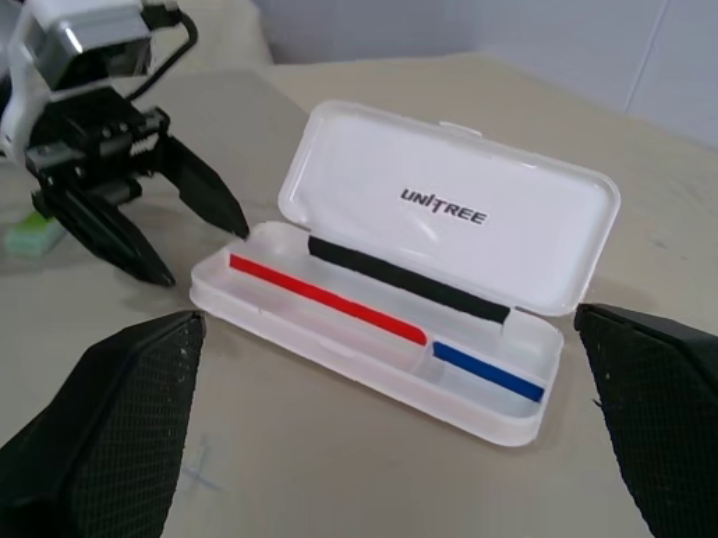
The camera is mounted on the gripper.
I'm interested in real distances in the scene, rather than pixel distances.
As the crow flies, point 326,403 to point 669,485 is 19 centimetres.
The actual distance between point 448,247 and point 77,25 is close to 20 centimetres.
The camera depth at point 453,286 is 31 centimetres.
